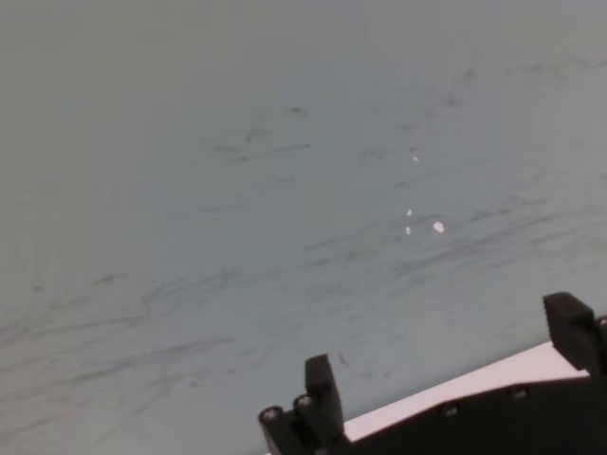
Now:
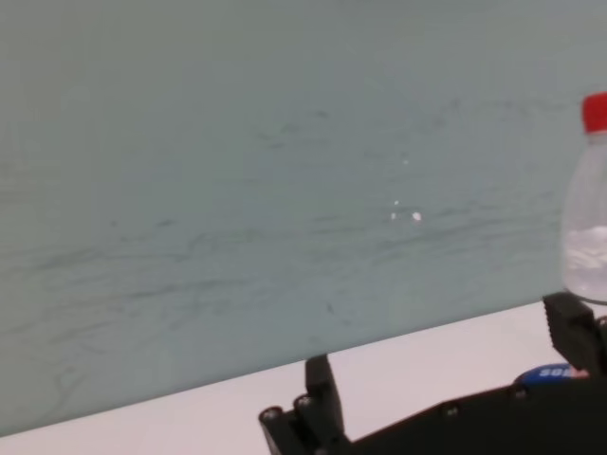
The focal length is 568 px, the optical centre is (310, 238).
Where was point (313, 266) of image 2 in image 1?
[312, 308]
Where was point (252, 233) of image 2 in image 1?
[227, 276]
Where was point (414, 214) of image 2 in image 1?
[435, 225]
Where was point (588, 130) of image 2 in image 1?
out of view
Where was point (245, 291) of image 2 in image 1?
[226, 352]
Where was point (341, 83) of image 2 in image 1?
[319, 68]
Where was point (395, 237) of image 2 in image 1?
[414, 257]
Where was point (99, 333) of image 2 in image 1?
[38, 432]
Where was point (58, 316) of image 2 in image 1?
out of view
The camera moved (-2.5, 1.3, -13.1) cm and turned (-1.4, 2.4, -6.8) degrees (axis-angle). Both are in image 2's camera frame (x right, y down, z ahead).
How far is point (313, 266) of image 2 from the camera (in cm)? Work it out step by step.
Match in image 1: (312, 308)
Lens distortion: small
Without the rotation = (312, 308) rotated by (1.4, -2.4, 6.8) degrees = (281, 292)
Shift in x = 281 - 313 = -32 px
Pixels from centre = 281 - 310 = -29 px
Depth = (focal length * move right - pixels from centre * move ahead) / shift = (568 * (-2.5) - (-29) * (-13.1)) / (-32) = (-1420 - 379.9) / (-32) = -1799.9 / (-32) = 56.2 cm
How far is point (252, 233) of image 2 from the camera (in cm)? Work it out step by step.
Match in image 1: (227, 276)
Lens distortion: small
Without the rotation = (227, 276) rotated by (1.4, -2.4, 6.8) degrees = (200, 251)
Shift in x = 200 - 252 = -52 px
Pixels from centre = 200 - 310 = -110 px
Depth = (focal length * move right - pixels from centre * move ahead) / shift = (568 * (-2.5) - (-110) * (-13.1)) / (-52) = (-1420 - 1441) / (-52) = -2861 / (-52) = 55.0 cm
